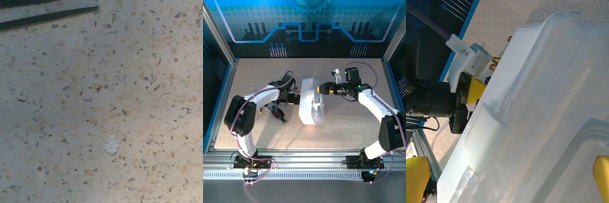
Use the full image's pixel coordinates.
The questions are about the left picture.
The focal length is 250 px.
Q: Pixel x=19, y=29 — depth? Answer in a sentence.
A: The distance between the lens and pixel x=19, y=29 is 12.0 cm.
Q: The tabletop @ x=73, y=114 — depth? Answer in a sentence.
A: The distance between the lens and the tabletop @ x=73, y=114 is 13.1 cm.
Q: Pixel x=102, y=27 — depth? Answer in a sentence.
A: The distance between the lens and pixel x=102, y=27 is 12.7 cm.
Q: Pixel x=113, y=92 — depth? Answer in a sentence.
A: The distance between the lens and pixel x=113, y=92 is 13.3 cm.
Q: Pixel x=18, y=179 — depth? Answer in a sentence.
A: The distance between the lens and pixel x=18, y=179 is 13.0 cm.
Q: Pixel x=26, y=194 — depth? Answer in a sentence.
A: The distance between the lens and pixel x=26, y=194 is 13.2 cm.
